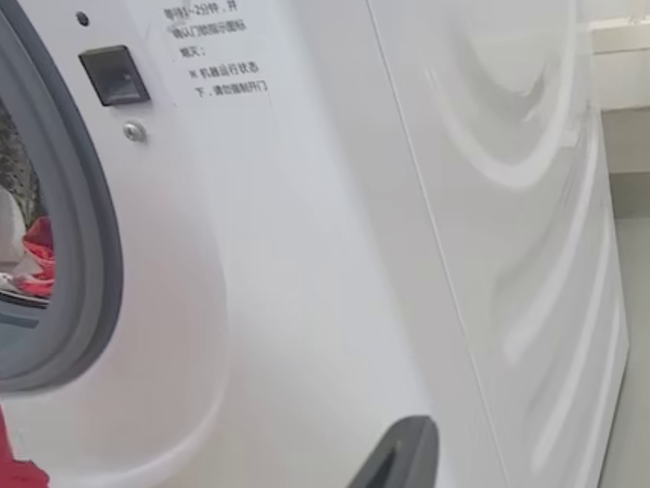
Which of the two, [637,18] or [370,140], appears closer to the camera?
[370,140]

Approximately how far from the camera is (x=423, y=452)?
9.9 centimetres

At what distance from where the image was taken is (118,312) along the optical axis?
0.44m

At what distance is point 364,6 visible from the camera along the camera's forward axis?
32.0 centimetres

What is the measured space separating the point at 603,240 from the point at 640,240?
1.314 feet

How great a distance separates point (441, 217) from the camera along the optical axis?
367 mm

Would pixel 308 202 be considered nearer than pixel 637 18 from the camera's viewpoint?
Yes

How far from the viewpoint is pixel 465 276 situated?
15.38 inches

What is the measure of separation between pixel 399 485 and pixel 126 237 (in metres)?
0.33

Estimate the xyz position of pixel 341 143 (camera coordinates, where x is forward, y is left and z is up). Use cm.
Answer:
(30.1, -0.7, 3.7)

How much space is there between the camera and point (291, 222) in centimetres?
32.4

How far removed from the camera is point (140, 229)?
1.290 ft

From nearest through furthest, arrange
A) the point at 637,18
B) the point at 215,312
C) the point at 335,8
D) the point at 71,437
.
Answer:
the point at 335,8 → the point at 215,312 → the point at 71,437 → the point at 637,18

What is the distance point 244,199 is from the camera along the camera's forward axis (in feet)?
1.08

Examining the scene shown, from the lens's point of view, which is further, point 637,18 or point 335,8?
point 637,18

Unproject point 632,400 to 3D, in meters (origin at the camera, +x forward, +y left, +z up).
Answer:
(0.749, -0.322, -0.164)

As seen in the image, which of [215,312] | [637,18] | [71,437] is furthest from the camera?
[637,18]

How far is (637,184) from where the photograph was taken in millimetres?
1084

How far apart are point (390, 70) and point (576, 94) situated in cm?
34.6

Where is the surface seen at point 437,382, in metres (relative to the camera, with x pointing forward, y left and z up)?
(0.354, -0.050, -0.065)

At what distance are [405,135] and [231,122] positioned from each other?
0.07m

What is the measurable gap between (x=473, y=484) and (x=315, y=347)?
11.5 centimetres

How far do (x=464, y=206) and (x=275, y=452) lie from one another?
0.17 m
